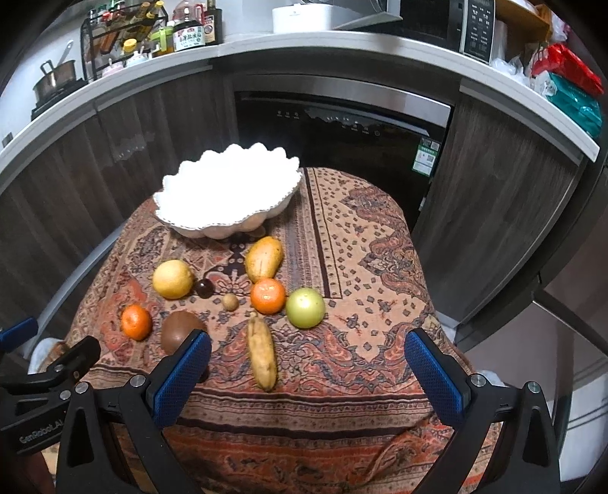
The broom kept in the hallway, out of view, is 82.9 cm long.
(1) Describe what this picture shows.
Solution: A gripper with blue pads reaches toward a kitchen table covered with a patterned cloth, where various fruits lie in front of a scalloped white dish.
(2) Depth of the patterned cloth at (361, 247) from the viewer?
Solution: It's 0.376 metres away.
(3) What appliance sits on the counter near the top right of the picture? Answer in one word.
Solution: Microwave
(4) For this image, is the camera closer to the spot at pixel (274, 120) or not, when compared with the spot at pixel (367, 307)? Yes or no?
Solution: No
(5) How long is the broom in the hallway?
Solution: The broom in the hallway is 82.9 cm long.
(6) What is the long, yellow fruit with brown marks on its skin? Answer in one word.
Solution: Banana
